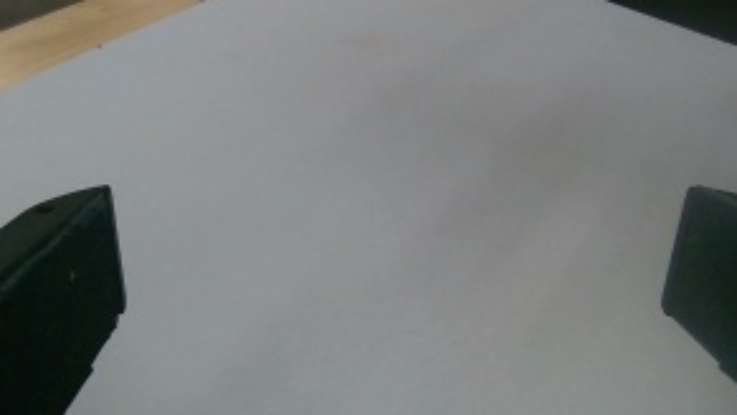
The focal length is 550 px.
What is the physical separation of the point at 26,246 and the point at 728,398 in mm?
304

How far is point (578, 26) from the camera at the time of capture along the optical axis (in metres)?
0.511

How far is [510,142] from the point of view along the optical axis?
38.1 cm

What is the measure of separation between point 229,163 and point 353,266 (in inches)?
4.09

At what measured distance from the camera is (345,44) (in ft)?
1.444

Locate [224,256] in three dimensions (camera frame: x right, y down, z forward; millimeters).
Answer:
(-75, 26, 282)

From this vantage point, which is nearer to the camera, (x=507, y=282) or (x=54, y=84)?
(x=507, y=282)

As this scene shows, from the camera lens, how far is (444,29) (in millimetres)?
477

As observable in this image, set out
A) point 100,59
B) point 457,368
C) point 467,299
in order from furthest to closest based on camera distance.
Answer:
point 100,59, point 467,299, point 457,368

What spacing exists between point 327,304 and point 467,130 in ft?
0.576

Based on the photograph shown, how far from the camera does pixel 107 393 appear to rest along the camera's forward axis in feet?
0.738

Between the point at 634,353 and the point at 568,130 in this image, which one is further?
the point at 568,130

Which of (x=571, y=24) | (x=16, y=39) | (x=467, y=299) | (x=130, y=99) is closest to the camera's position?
(x=467, y=299)

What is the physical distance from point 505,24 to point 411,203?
0.254 meters

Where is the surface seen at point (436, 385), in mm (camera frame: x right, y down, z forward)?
(30, 80, 251)

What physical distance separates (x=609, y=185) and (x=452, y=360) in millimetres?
177

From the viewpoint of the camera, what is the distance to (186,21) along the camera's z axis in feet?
1.417

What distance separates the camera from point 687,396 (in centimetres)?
26.6

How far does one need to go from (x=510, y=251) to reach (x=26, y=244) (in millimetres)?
274

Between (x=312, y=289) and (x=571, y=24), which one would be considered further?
(x=571, y=24)

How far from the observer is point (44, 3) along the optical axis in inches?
66.14

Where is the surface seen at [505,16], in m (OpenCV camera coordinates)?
(0.124, -0.175, 0.507)

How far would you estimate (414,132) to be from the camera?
374 millimetres
